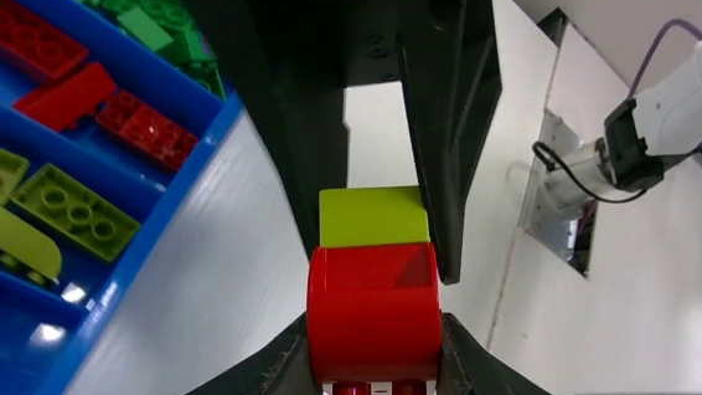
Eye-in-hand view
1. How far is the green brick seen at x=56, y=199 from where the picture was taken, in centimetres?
31.0 cm
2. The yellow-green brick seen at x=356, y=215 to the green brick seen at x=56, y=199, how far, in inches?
10.7 in
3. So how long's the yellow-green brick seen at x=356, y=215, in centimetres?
3.1 cm
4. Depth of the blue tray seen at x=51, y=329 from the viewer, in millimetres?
294 mm
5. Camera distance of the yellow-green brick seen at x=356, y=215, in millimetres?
141 mm
